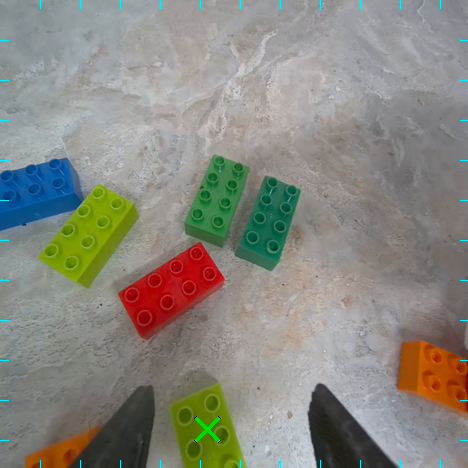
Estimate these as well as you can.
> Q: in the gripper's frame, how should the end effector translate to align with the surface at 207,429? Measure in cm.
Left by 1.4 cm, down by 6.0 cm.
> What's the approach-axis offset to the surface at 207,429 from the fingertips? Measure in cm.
2.2 cm.
